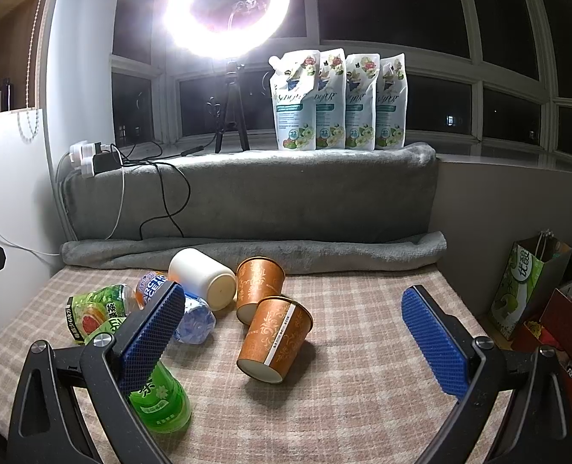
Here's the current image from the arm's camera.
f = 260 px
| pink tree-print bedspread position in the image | Pink tree-print bedspread not found |
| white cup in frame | 1 |
